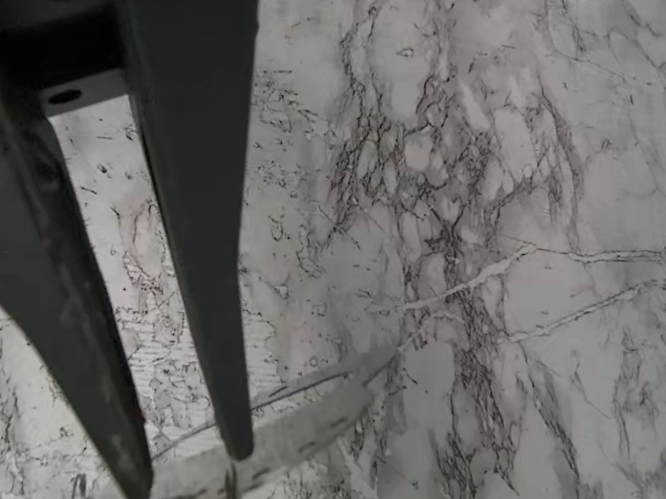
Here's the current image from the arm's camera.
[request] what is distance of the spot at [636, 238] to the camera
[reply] The camera is 0.521 meters from the spot at [636, 238].
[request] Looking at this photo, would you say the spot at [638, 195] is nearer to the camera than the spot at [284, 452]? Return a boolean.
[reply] false
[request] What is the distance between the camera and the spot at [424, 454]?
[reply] I'd estimate 0.385 meters.
